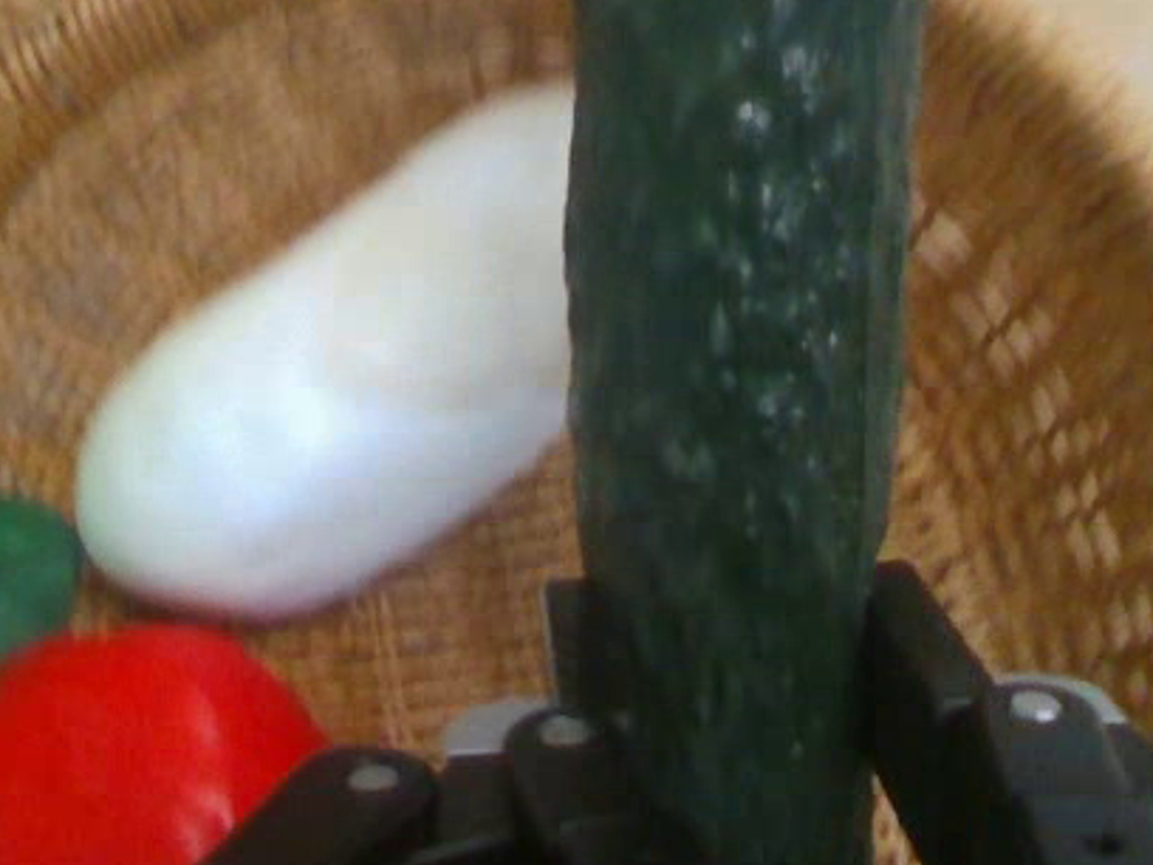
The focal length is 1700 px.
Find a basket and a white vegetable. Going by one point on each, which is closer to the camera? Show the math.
Basket: pixel (162, 111), depth ≈ 32.6 cm
White vegetable: pixel (346, 402), depth ≈ 28.7 cm
Compare the depths: 28.7 < 32.6
Closer: white vegetable
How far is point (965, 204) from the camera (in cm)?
28.5
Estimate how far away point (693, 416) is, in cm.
15.6
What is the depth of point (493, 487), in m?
0.312
